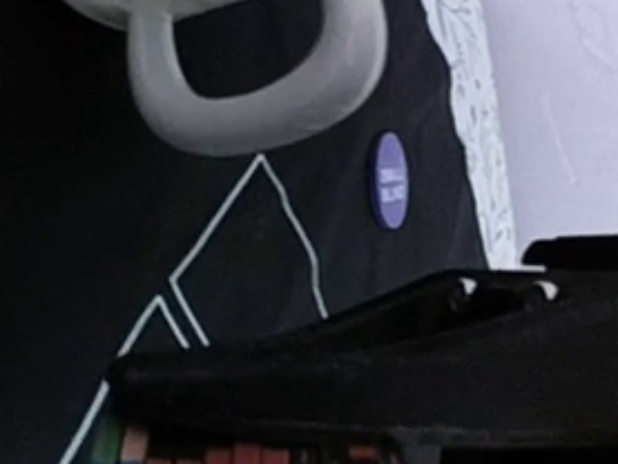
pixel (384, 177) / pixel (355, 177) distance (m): 0.033
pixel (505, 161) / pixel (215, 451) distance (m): 0.678
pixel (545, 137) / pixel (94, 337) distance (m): 0.608
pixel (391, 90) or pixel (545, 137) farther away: pixel (545, 137)
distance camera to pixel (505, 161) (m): 0.727
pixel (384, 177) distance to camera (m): 0.365
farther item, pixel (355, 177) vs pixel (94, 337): pixel (355, 177)
